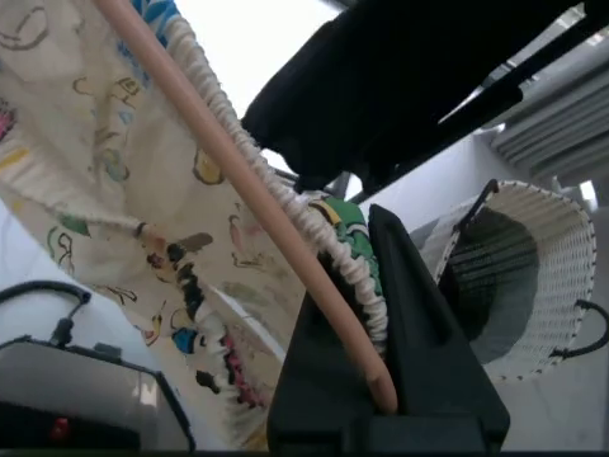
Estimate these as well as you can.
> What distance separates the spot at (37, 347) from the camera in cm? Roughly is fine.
71
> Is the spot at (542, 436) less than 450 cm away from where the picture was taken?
Yes.
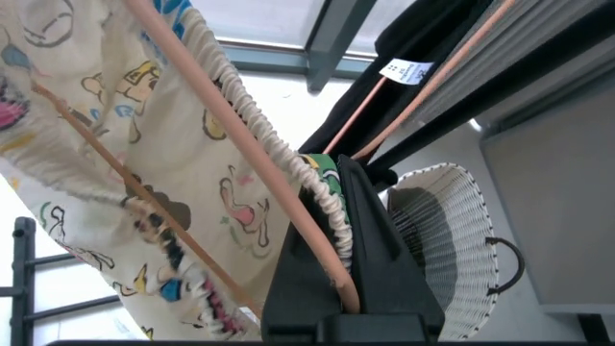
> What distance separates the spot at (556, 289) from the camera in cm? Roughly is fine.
233
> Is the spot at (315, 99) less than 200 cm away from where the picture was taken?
Yes.
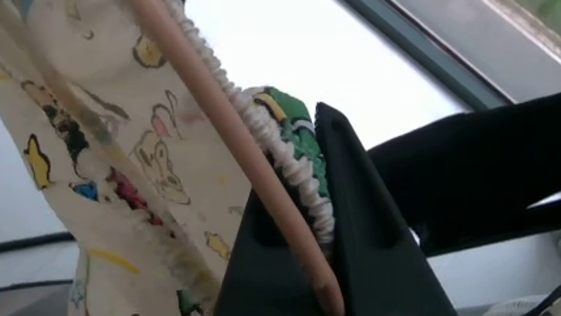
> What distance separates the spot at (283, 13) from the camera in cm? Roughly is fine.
113
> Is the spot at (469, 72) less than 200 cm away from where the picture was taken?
Yes.
